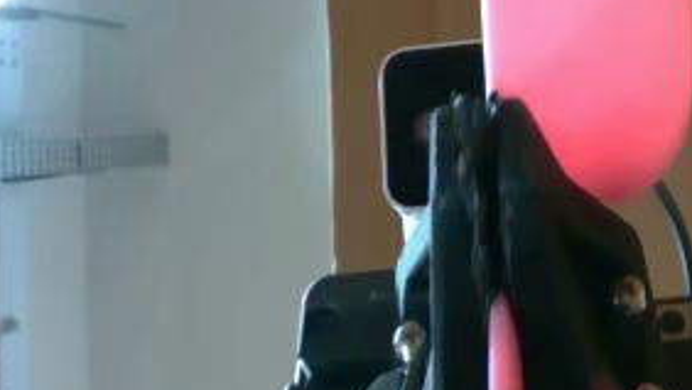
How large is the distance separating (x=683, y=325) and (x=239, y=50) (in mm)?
2579

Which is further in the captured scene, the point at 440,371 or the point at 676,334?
the point at 676,334

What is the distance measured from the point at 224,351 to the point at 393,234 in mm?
1953

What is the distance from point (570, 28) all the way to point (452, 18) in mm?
814

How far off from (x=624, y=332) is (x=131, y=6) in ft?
9.109

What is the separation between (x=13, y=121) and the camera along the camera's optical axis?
8.286 ft

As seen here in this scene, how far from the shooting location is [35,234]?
2.661m

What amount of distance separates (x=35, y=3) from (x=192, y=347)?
46.88 inches

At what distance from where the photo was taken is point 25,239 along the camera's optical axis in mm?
2632

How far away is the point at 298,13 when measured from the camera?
259.6 cm

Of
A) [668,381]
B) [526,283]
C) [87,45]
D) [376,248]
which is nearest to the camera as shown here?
[526,283]

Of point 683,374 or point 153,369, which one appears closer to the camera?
point 683,374

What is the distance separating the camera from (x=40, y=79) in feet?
8.585

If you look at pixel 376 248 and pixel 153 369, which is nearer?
pixel 376 248

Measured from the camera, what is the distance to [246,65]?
8.731 feet

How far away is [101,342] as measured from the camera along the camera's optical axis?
2.900 m

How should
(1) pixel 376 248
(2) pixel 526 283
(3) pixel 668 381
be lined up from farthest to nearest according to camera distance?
(1) pixel 376 248 → (3) pixel 668 381 → (2) pixel 526 283

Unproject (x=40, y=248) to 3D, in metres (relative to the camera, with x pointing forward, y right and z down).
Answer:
(2.687, -0.913, 0.155)

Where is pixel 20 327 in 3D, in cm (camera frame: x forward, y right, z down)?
(264.0, -94.2, 38.4)

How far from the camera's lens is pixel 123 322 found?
287.1 centimetres

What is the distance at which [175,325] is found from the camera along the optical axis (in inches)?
111.23

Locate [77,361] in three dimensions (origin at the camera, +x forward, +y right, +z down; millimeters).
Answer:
(2874, -850, 535)

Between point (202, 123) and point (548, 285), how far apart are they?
8.793 ft
